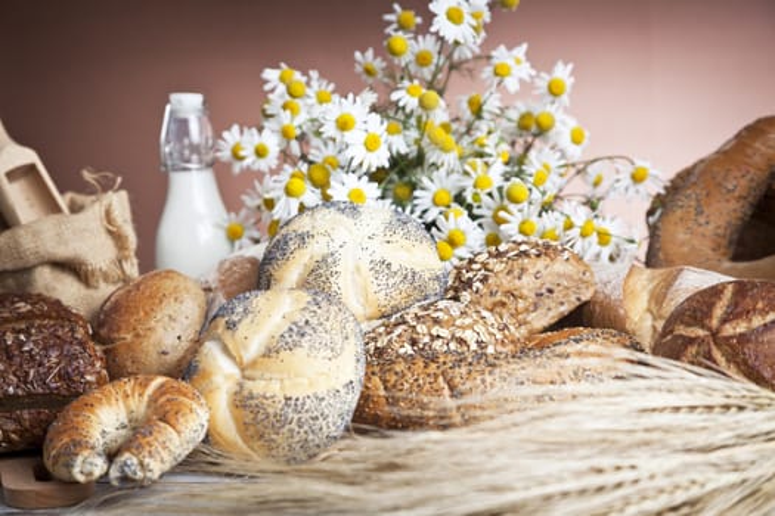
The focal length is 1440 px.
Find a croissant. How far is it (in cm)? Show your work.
Location: (126, 431)
Opposite edges: (43, 456), (207, 407)
Apparent size = sqrt((207 - 43)^2 + (456 - 407)^2) = 171 px
Actual size ≈ 9.4 cm
Depth = focal length * actual size / apparent size = 1440 * 9.4 / 171 = 79.2 cm
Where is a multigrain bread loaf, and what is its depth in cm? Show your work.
Location: (462, 364)
Opposite edges: (365, 379), (634, 341)
Apparent size = sqrt((634 - 365)^2 + (379 - 341)^2) = 272 px
Actual size ≈ 16.0 cm
Depth = focal length * actual size / apparent size = 1440 * 16.0 / 272 = 84.7 cm
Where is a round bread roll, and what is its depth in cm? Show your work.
Location: (356, 258)
Opposite edges: (267, 246), (446, 272)
Apparent size = sqrt((446 - 267)^2 + (272 - 246)^2) = 181 px
Actual size ≈ 11.8 cm
Depth = focal length * actual size / apparent size = 1440 * 11.8 / 181 = 93.9 cm
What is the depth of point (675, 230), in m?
1.129
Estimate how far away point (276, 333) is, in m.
0.824
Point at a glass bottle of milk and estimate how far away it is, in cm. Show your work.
Location: (189, 190)
Opposite edges: (185, 93), (195, 277)
Apparent size = sqrt((195 - 185)^2 + (277 - 93)^2) = 184 px
Actual size ≈ 15.7 cm
Depth = focal length * actual size / apparent size = 1440 * 15.7 / 184 = 122.9 cm
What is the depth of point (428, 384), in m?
0.839
